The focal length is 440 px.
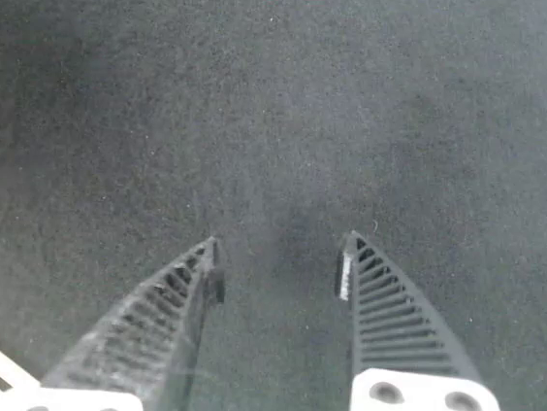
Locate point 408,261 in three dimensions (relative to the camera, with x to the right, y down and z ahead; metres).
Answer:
(0.058, 0.024, 0.193)

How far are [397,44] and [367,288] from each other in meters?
0.14

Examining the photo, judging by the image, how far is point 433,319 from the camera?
97mm

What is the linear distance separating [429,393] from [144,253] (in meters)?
0.13

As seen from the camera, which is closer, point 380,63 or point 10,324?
point 10,324

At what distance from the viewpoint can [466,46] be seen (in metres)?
0.22

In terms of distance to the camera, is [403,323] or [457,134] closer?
[403,323]

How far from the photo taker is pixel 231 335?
0.18 meters

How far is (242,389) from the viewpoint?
0.17 meters

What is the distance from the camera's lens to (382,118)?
0.670ft

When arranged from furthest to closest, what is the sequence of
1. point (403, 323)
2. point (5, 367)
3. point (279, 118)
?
point (279, 118) → point (5, 367) → point (403, 323)

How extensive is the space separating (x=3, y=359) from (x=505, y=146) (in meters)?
0.23

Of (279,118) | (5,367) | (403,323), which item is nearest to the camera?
(403,323)

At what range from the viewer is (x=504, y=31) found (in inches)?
8.73

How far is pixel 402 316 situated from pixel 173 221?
10.8 centimetres

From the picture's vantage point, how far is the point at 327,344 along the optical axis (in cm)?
18.2

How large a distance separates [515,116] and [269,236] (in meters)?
0.13

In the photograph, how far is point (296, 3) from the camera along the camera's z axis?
8.22 inches

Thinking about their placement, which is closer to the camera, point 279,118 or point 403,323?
point 403,323

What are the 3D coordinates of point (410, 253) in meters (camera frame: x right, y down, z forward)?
(0.059, 0.020, 0.194)

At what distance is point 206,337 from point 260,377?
0.087 ft

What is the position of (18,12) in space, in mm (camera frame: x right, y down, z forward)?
(-111, -84, 187)

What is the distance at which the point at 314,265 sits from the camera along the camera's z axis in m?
0.19
